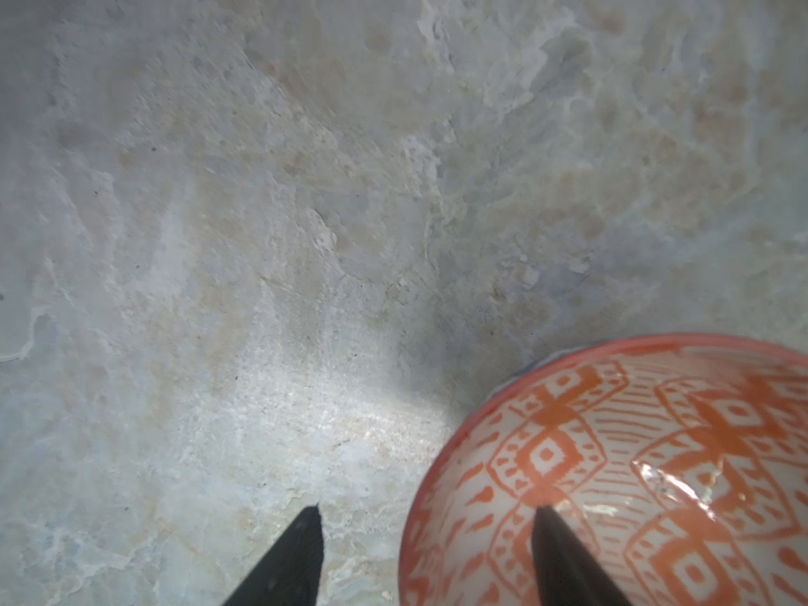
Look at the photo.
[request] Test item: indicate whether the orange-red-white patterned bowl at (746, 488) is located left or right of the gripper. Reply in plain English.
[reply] Relative to the end effector, the orange-red-white patterned bowl at (746, 488) falls on the right.
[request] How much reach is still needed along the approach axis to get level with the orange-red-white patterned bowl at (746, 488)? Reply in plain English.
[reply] Ignoring sideways offset, the orange-red-white patterned bowl at (746, 488) is ahead of the fingertips along the approach axis by 1.2 cm.
